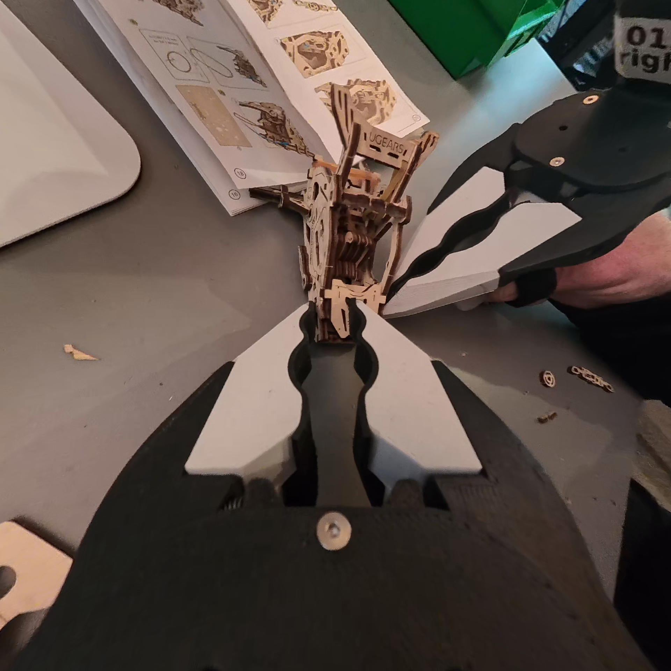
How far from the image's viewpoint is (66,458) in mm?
107

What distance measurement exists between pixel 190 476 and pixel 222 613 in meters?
0.028

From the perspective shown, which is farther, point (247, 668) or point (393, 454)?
point (393, 454)

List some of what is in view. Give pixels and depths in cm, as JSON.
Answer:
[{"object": "grey bench", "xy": [145, 308], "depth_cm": 13.2}, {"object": "open instruction booklet", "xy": [232, 83], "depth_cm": 17.4}, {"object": "green bin", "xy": [468, 29], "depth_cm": 27.1}]

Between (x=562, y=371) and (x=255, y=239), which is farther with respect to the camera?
(x=562, y=371)

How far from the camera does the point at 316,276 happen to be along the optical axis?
0.148 meters

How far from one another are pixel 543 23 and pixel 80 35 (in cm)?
47.0

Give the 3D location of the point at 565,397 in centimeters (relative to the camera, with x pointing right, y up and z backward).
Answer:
(19.0, -5.1, -23.3)

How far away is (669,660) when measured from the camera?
18.5 cm

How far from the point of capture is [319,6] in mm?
218

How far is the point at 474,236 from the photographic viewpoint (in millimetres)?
165

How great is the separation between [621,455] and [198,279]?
1.158 feet

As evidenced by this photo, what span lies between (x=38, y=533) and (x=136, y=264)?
0.110m

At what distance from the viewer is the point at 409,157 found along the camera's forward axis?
0.436ft

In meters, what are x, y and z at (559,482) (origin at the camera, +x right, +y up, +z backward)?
(0.162, -0.106, -0.203)

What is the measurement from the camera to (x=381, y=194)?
14.3cm

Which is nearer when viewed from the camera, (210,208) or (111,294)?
(111,294)

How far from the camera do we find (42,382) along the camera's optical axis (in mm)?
111
